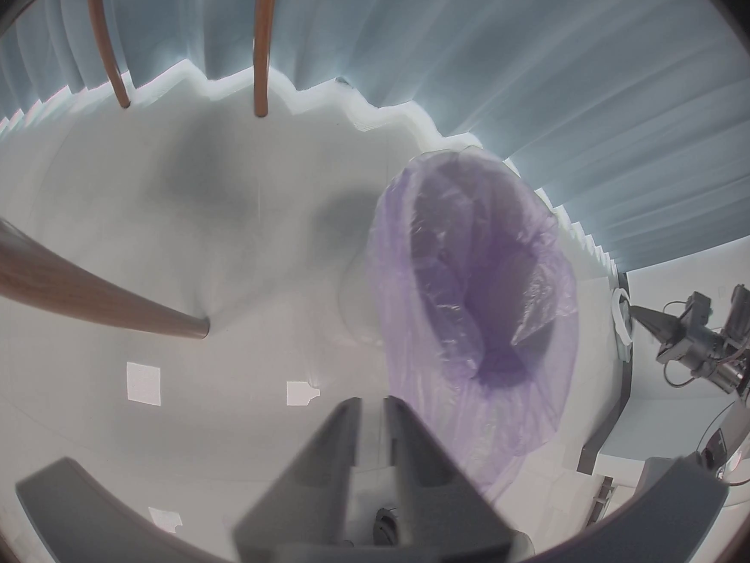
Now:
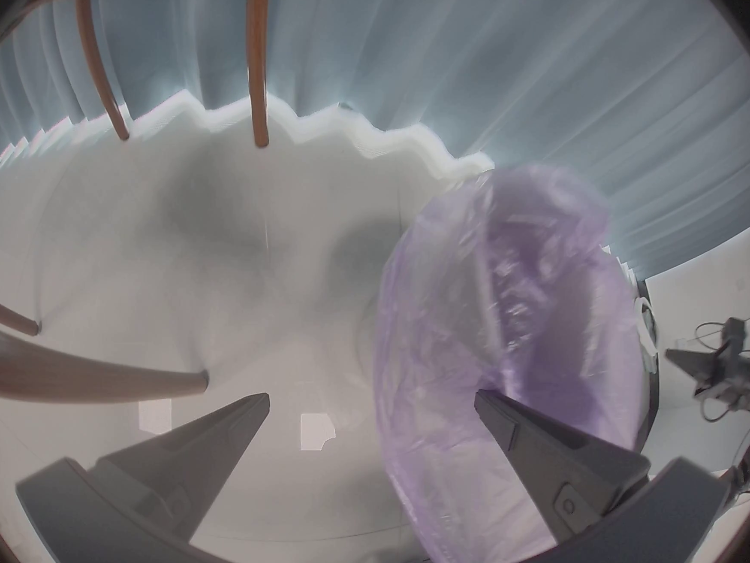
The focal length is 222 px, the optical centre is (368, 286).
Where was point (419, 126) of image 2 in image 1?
[411, 104]
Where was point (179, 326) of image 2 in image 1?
[179, 281]
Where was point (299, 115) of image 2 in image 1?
[297, 88]
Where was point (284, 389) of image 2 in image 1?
[275, 339]
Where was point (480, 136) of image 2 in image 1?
[469, 118]
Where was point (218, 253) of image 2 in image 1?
[217, 214]
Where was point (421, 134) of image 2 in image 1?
[413, 112]
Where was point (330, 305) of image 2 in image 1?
[319, 264]
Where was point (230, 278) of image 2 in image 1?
[227, 238]
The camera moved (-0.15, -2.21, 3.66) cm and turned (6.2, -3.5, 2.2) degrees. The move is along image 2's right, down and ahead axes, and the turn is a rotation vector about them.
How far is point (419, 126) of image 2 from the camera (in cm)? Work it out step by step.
Match in image 1: (411, 104)
Lens distortion: too large to triangulate
Depth ≈ 49.8 cm
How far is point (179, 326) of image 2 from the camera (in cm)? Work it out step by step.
Match in image 1: (179, 281)
Lens distortion: too large to triangulate
Depth ≈ 25.2 cm
